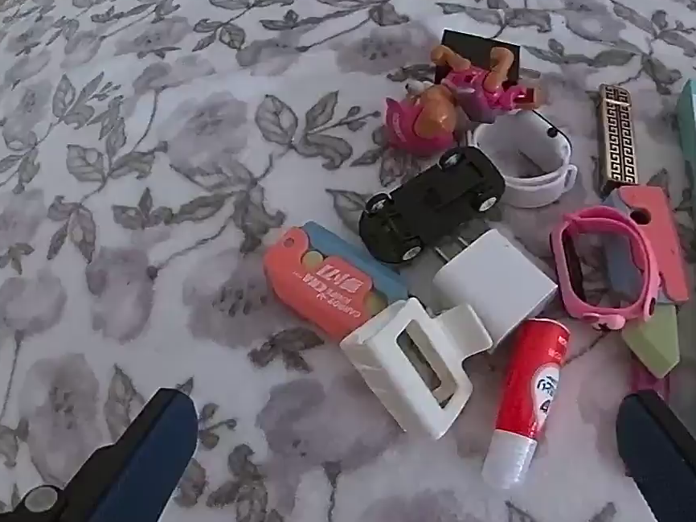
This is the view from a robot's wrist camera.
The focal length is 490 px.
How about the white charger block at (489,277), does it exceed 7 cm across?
no
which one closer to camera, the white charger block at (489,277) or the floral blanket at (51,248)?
the white charger block
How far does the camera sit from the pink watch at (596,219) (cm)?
23.0 cm
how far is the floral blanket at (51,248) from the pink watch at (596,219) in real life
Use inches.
12.8 in
